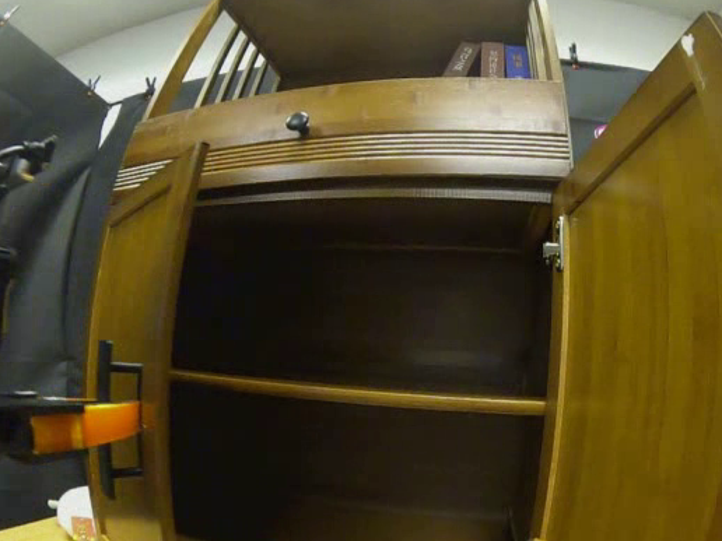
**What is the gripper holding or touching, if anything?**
Seemingly the left door's black handle

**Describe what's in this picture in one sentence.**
A brown wooden cabinet stands with both doors open and its shelves empty, with a few books on an upper shelf and an orange-tipped gripper at the left door's handle.

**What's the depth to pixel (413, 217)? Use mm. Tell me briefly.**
About 548mm from the camera.

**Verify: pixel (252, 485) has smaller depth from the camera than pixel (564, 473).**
nope

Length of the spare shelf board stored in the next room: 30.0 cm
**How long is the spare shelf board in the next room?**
The spare shelf board is 30.0 cm long.

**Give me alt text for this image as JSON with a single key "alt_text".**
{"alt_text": "Open wooden cabinet with empty shelves, books on top, and a gripper with an orange finger at the left door handle"}

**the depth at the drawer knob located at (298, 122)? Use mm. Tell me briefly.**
About 493mm from the camera.

